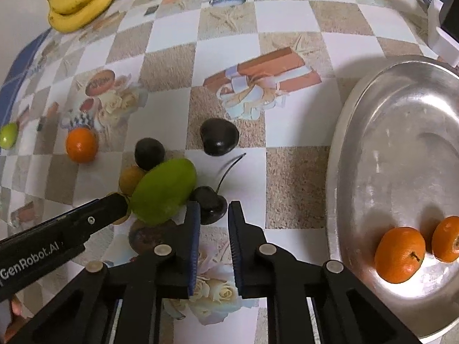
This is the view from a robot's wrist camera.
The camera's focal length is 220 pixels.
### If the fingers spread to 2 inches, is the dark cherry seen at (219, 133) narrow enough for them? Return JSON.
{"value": true}

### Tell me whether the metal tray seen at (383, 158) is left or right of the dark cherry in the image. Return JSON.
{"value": "right"}

